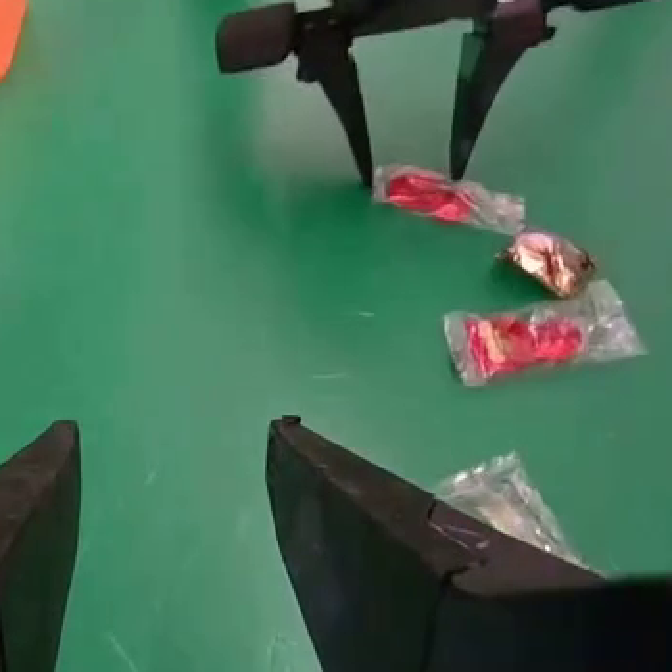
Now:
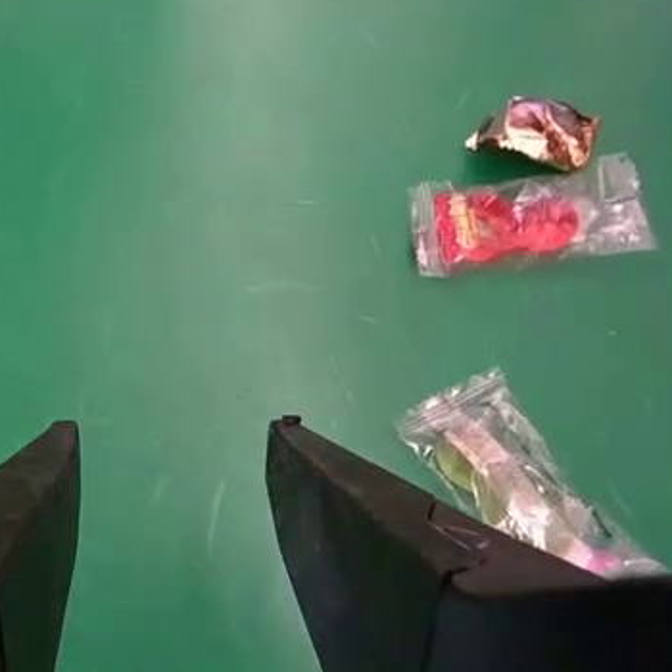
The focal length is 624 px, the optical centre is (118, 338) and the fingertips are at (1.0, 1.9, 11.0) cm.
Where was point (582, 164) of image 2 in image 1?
[577, 290]
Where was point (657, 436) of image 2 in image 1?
[649, 517]
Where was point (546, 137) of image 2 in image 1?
[549, 261]
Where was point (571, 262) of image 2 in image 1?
[580, 369]
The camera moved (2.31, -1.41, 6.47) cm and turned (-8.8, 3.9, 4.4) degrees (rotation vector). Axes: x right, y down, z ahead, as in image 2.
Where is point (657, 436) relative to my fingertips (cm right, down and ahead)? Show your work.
In image 1: (649, 517)
Lens distortion: small
Without the rotation = (649, 517) rotated by (8.8, -3.9, -4.4) degrees = (575, 374)
Shift in x = 575 - 657 = -82 px
Pixels from centre = 575 - 118 = 457 px
Depth = (focal length * move right - pixels from centre * move ahead) / shift = (624 * 2.31 - 457 * 6.47) / (-82) = (1441.44 - 2956.79) / (-82) = -1515.35 / (-82) = 18.5 cm
Right of the camera ~ 16.2 cm
Down from the camera ~ 3.0 cm
Offset = (right, down, depth) - fingertips = (16.2, 3.0, 18.5) - (1.0, 1.9, 11.0) = (15.2, 1.1, 7.5) cm
Would closing now pinch that exact spot? no
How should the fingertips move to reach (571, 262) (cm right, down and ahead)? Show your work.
In image 1: (580, 369)
Lens distortion: small
Without the rotation = (580, 369) rotated by (8.8, -3.9, -4.4) degrees = (518, 241)
Shift in x = 518 - 571 = -53 px
Pixels from centre = 518 - 118 = 400 px
Depth = (focal length * move right - pixels from centre * move ahead) / shift = (624 * 2.31 - 400 * 6.47) / (-53) = (1441.44 - 2588) / (-53) = -1146.56 / (-53) = 21.6 cm
Right of the camera ~ 15.8 cm
Down from the camera ~ -2.7 cm
Offset = (right, down, depth) - fingertips = (15.8, -2.7, 21.6) - (1.0, 1.9, 11.0) = (14.8, -4.6, 10.6) cm
Would closing now pinch that exact spot? no
